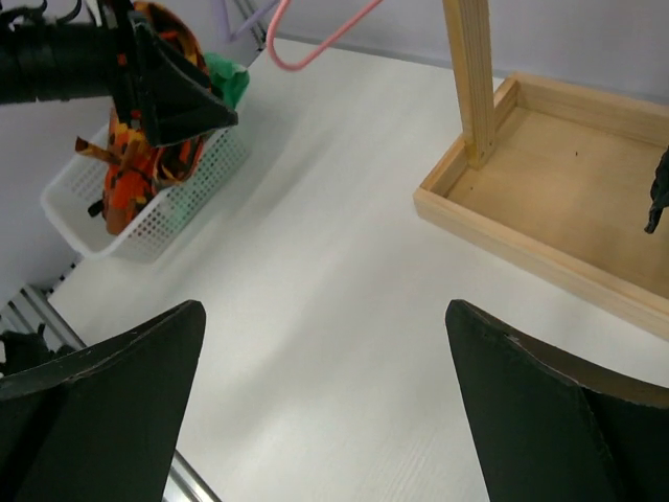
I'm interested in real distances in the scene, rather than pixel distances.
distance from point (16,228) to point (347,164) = 61.1 centimeters
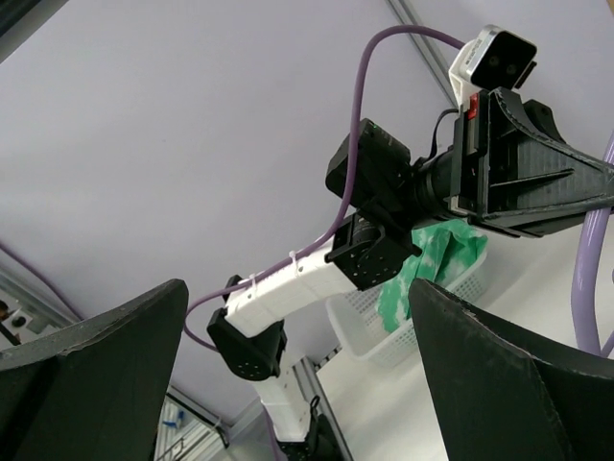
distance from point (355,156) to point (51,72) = 69.5 centimeters
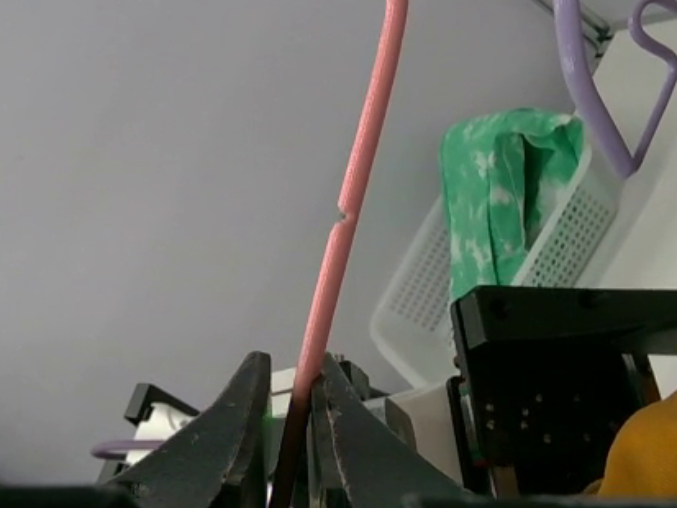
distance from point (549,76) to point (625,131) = 22.5 centimeters
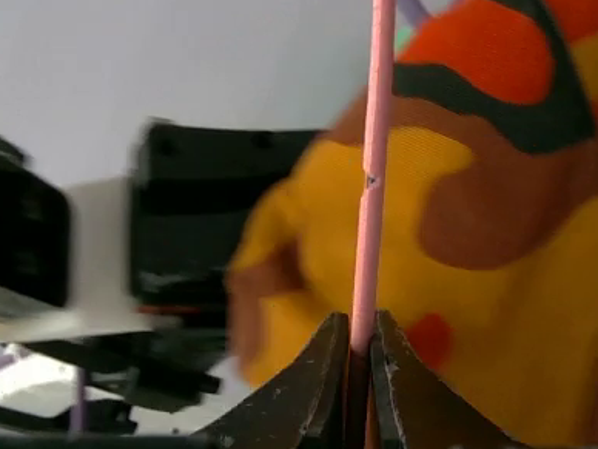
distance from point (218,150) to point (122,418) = 41.7 centimeters
